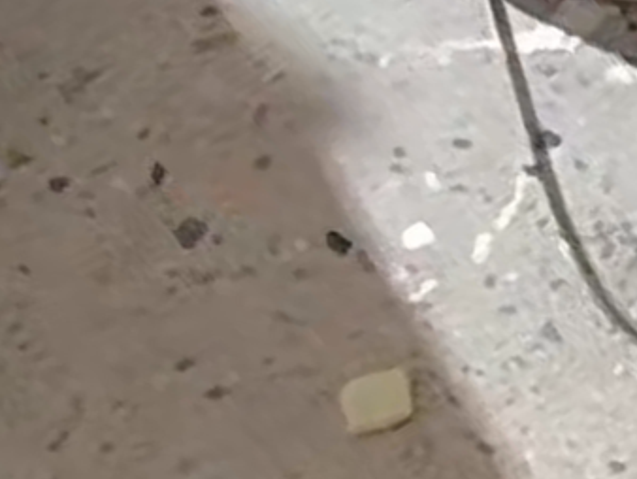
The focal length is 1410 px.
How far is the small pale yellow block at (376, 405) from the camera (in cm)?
45.2
